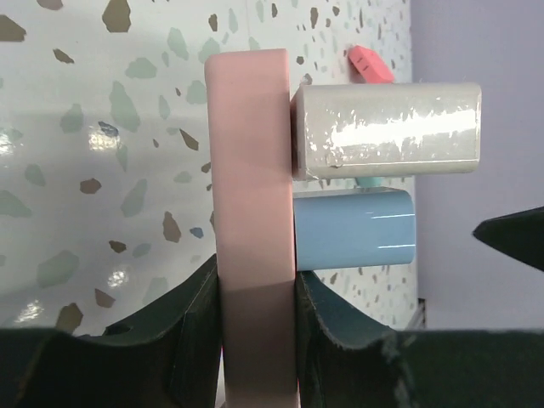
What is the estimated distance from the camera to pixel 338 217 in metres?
0.114

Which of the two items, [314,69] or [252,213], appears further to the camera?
[314,69]

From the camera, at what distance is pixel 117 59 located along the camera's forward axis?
177mm

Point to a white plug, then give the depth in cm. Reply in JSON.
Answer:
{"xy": [387, 127], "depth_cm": 9.9}

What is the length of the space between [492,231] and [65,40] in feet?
0.893

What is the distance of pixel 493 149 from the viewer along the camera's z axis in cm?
63.0

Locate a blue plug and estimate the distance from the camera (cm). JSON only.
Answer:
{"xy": [353, 230], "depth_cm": 11.4}

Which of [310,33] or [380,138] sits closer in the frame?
[380,138]

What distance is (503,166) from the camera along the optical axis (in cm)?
62.6

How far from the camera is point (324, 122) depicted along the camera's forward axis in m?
0.098

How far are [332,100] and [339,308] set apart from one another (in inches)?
2.34

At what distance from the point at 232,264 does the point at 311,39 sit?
30.5cm

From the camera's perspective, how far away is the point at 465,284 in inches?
27.83

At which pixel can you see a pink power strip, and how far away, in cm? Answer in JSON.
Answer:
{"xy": [253, 170], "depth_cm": 10.8}

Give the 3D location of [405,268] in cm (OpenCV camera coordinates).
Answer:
(25.3, 12.1, 65.0)

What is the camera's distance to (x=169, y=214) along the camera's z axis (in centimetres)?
20.7

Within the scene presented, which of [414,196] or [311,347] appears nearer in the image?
[311,347]

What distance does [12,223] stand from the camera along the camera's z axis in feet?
0.466

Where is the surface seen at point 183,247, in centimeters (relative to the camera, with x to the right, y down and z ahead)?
(-6.1, 2.7, 21.6)

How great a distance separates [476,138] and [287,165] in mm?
59
